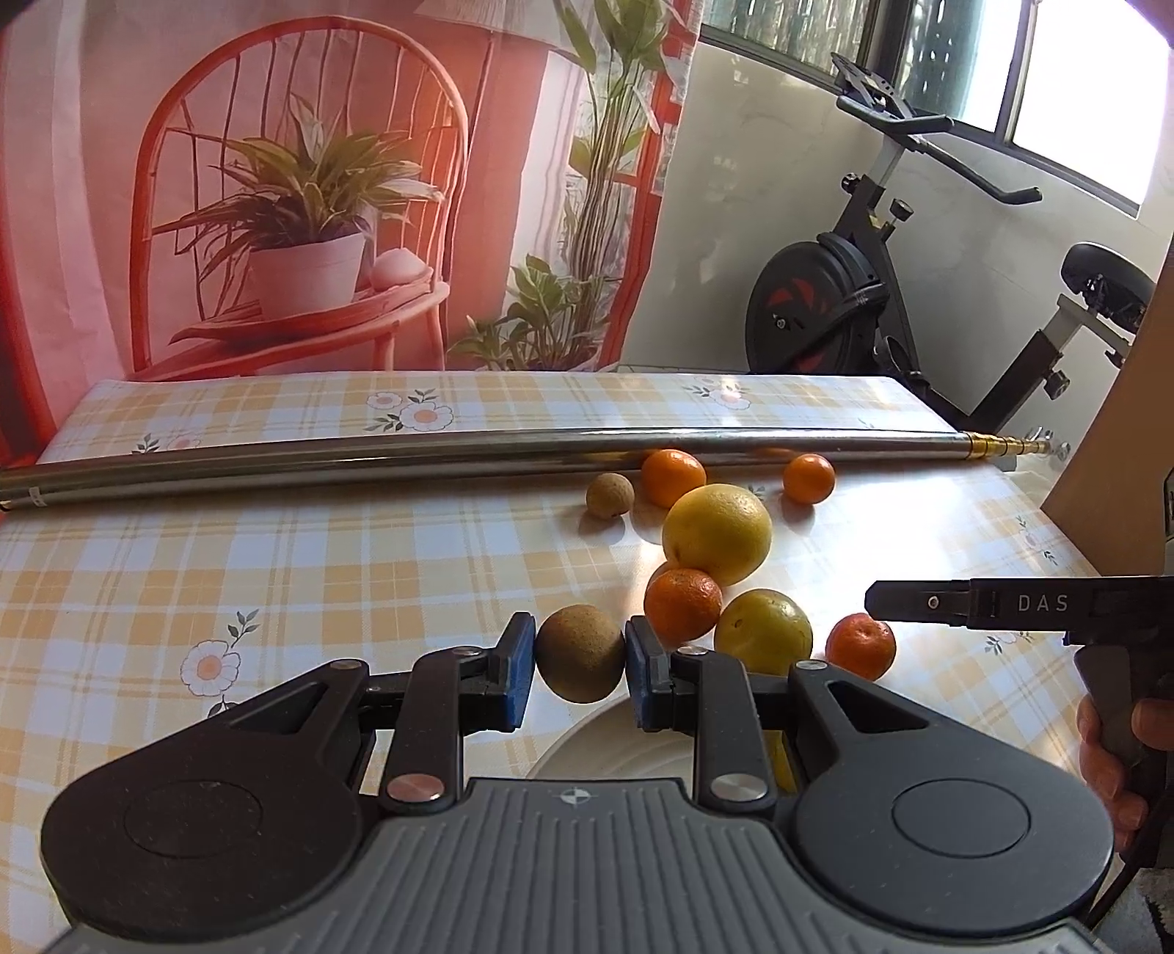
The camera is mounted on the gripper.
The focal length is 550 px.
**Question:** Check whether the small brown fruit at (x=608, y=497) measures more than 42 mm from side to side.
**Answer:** No.

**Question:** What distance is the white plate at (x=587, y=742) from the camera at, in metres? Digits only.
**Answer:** 0.191

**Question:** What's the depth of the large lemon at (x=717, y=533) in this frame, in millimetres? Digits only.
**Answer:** 267

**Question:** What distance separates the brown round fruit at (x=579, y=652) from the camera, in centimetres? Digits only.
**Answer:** 13.4

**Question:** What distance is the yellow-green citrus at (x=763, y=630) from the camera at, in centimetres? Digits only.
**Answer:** 23.0

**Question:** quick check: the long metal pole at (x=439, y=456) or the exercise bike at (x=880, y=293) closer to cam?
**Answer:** long metal pole

